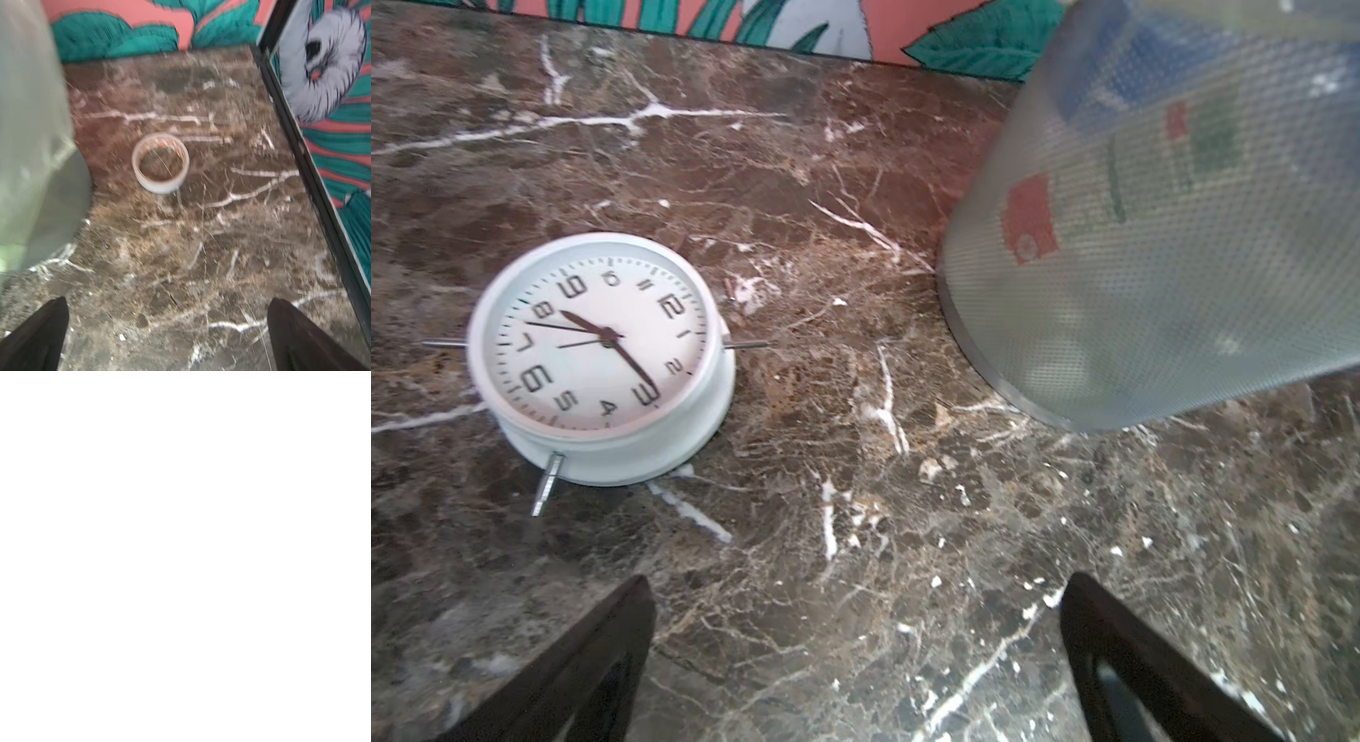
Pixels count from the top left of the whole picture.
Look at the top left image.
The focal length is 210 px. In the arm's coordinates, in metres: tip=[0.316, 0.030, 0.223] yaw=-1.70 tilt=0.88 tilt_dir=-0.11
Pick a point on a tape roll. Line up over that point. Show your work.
Tape roll: pixel (161, 164)
Spot straight below the gripper: (166, 296)
Offset right in the picture: about -0.008 m
Offset up in the picture: about 0.192 m
Picture right, in the arm's axes = (cos(yaw), sin(yaw)) = (cos(-1.70), sin(-1.70)) = (-0.129, -0.992)
Picture up, in the arm's axes = (-sin(yaw), cos(yaw)) = (0.992, -0.129)
Move = offset right * picture right + offset up * picture up = -0.008 * (-0.129, -0.992) + 0.192 * (0.992, -0.129) = (0.191, -0.017) m
Target = tip + move = (0.316, 0.030) + (0.191, -0.017) = (0.507, 0.013) m
Length of the move = sqrt(0.191^2 + (-0.017)^2) = 0.192 m
Lined up already (within 0.02 m)? 0.192 >= 0.02, so no
